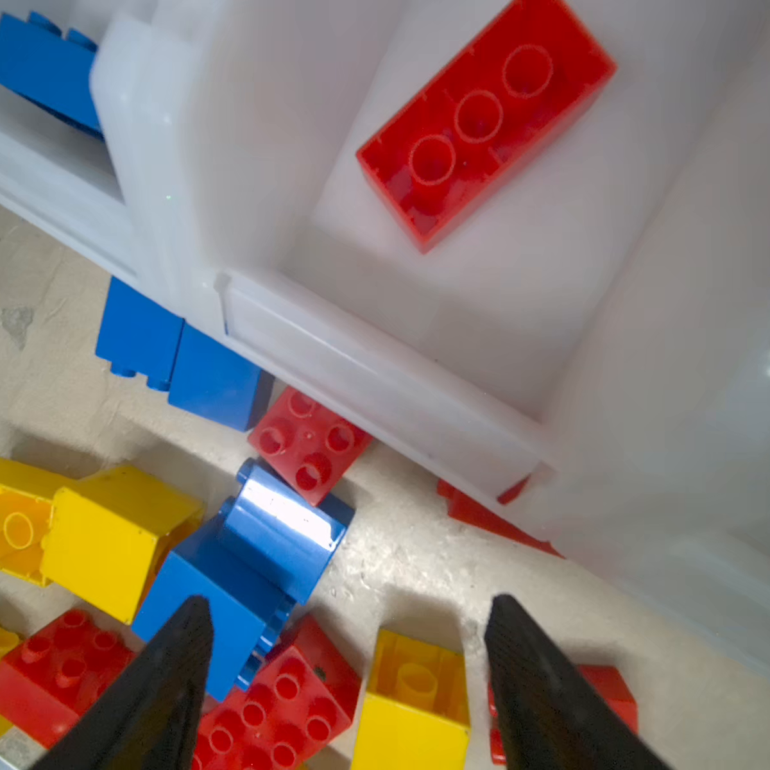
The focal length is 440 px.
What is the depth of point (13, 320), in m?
0.186
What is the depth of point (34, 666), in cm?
16.0
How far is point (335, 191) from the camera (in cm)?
15.1
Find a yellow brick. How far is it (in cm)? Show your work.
Position in the image: (413, 700)
Opposite edges: (365, 698), (469, 715)
Apparent size = √((469 − 365)² + (715 − 698)²) = 105 px
Real size ≈ 3.2 cm
Distance from the camera = focal length × real size ÷ apparent size = 440 × 3.2 ÷ 105 = 13.4 cm
